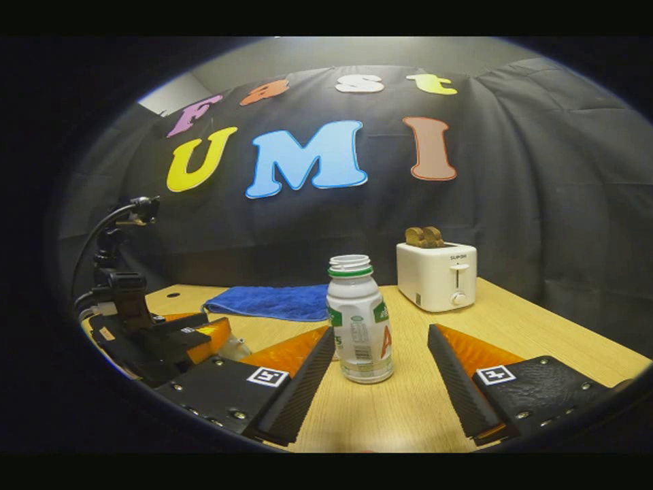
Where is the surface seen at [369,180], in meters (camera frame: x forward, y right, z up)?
(0.520, 0.108, 0.200)

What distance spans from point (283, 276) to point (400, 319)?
1.244ft

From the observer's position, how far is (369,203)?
1.741 ft

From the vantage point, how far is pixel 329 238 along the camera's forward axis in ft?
1.836

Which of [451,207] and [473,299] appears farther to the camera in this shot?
[451,207]

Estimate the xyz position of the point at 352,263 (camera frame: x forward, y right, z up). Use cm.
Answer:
(17.7, 2.2, -1.8)

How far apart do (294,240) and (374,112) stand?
506 mm

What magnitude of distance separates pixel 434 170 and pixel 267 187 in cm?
48.0

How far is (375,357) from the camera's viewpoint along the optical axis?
0.172m

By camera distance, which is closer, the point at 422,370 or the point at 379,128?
the point at 422,370

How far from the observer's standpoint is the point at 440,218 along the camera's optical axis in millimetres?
500

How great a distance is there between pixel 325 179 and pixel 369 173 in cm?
11.8

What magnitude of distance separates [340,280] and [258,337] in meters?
0.235

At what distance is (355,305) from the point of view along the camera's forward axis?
6.65 inches

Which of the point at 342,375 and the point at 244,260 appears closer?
the point at 342,375

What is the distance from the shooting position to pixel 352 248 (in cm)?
55.4

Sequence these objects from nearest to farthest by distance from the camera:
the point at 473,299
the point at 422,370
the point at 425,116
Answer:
the point at 422,370 < the point at 473,299 < the point at 425,116

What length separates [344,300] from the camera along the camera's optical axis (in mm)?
172

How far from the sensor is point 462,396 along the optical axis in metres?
0.046

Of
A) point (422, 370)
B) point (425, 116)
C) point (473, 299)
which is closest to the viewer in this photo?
point (422, 370)

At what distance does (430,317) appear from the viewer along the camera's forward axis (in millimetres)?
314

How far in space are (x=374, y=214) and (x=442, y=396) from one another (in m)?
0.490

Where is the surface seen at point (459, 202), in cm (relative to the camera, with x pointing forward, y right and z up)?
(48.2, 36.6, 14.8)
